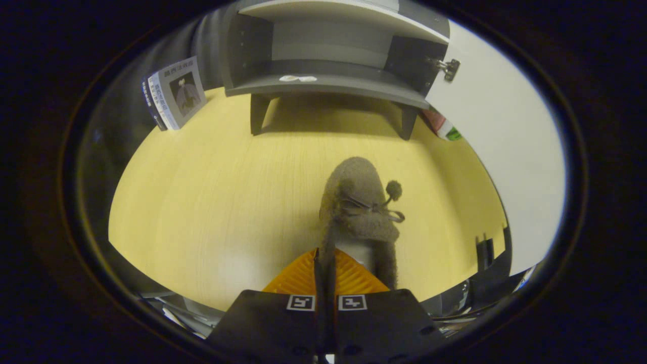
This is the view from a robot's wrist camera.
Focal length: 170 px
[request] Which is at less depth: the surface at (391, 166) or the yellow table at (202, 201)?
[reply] the yellow table at (202, 201)
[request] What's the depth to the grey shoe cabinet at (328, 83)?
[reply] 19 cm
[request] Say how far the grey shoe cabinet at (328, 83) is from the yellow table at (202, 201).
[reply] 28 cm
